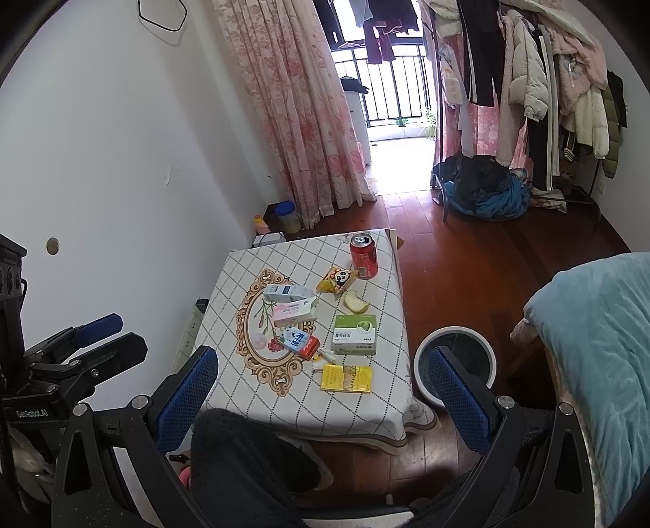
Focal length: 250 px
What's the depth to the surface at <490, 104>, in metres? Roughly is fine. 0.83 metres.
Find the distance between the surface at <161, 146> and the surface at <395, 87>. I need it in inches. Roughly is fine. That's roughly 95 inches.
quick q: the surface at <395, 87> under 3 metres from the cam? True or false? True
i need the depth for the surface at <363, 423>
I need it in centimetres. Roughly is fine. 43 centimetres from the camera.
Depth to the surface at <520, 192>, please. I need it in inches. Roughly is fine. About 42 inches.
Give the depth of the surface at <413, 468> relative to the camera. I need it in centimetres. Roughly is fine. 62 centimetres or so.
